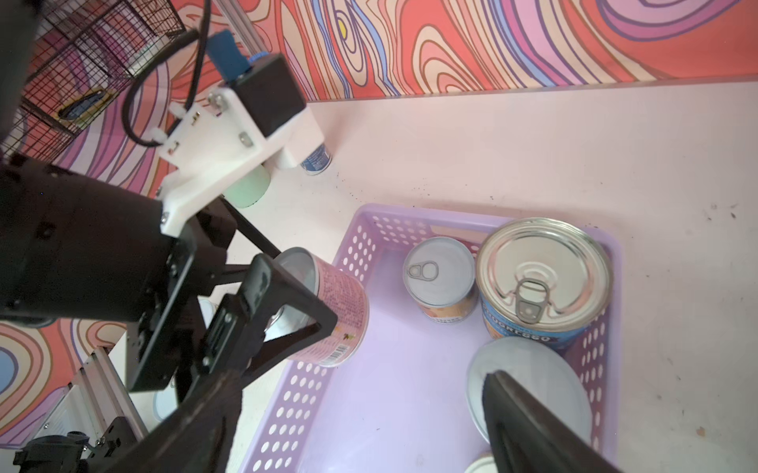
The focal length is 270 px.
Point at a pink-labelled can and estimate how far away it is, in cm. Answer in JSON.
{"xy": [333, 284], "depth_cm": 20.6}
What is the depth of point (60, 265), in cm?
10.4
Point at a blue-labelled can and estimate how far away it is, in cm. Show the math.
Pixel: (543, 268)
Endpoints: (531, 339), (555, 220)
Size in pixels = sqrt((555 - 531)^2 + (339 - 220)^2) = 121 px
Physical size: about 8.8 cm
Distance from the camera = focal length * physical size / size in pixels = 270 * 8.8 / 121 = 19.6 cm
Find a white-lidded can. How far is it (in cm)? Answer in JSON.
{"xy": [438, 267], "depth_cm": 28.8}
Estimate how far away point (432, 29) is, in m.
0.47
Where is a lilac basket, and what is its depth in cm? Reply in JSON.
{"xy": [375, 414], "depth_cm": 29.6}
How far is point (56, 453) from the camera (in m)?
0.33
